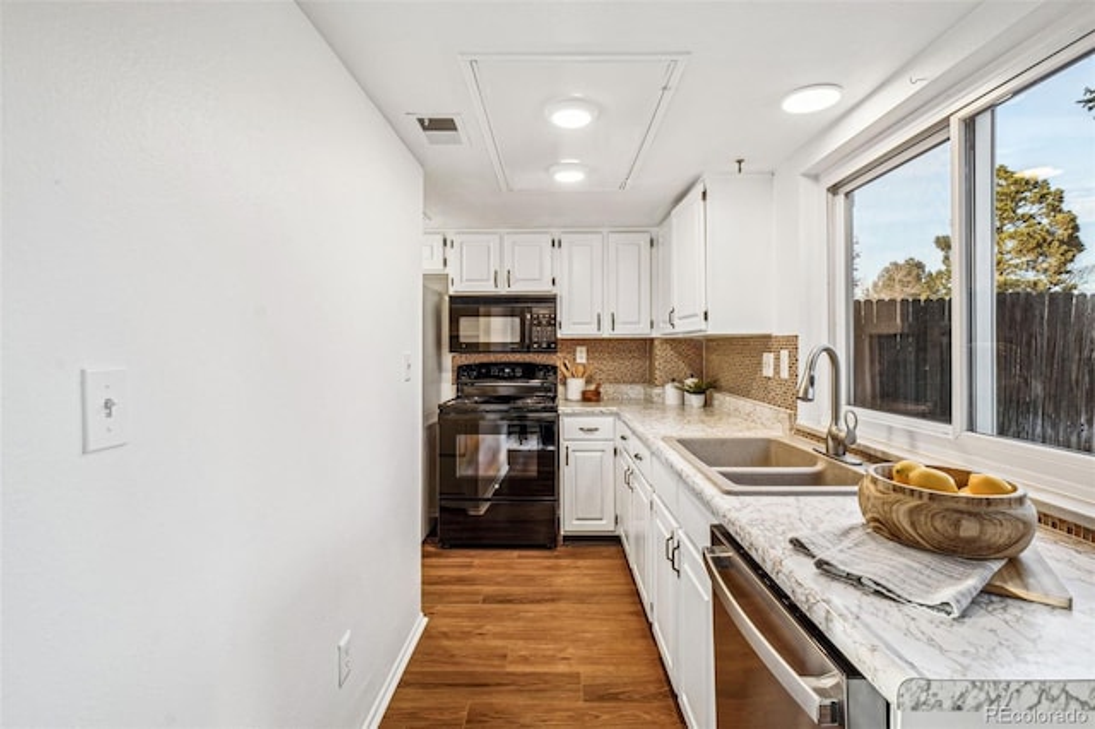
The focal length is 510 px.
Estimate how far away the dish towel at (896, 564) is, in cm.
84.3
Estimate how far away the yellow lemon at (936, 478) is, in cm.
94.9
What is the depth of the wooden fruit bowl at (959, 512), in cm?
85.4
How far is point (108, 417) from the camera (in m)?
0.684
